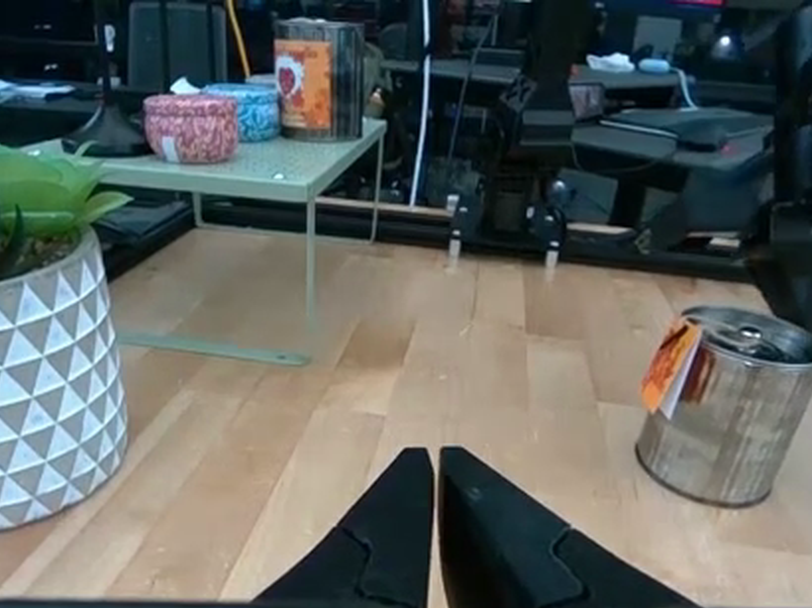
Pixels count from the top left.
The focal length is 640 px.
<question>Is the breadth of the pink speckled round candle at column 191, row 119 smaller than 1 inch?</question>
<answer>no</answer>
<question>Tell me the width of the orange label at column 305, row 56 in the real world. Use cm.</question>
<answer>~4.5 centimetres</answer>
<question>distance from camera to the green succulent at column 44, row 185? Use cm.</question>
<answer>~27.4 centimetres</answer>
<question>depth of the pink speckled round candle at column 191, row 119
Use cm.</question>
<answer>~41.4 centimetres</answer>
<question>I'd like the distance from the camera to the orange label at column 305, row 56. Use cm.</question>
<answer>~51.4 centimetres</answer>
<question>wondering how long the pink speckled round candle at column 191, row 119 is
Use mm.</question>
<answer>~61 millimetres</answer>
